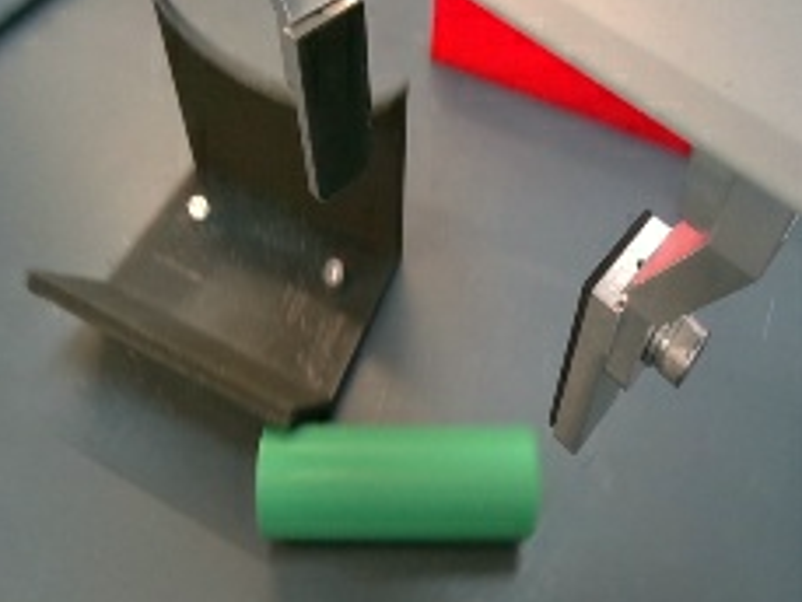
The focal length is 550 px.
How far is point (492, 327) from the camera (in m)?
0.263
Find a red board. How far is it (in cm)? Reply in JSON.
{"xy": [471, 36], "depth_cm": 33.7}
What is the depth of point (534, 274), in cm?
28.0
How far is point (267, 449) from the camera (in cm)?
19.2
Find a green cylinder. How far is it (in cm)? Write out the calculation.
Location: (313, 481)
Edge pixels: (257, 483), (537, 483)
Apparent size = 537 - 257 = 280 px
True size: about 9.8 cm
Depth = focal length * true size / apparent size = 550 * 9.8 / 280 = 19.2 cm
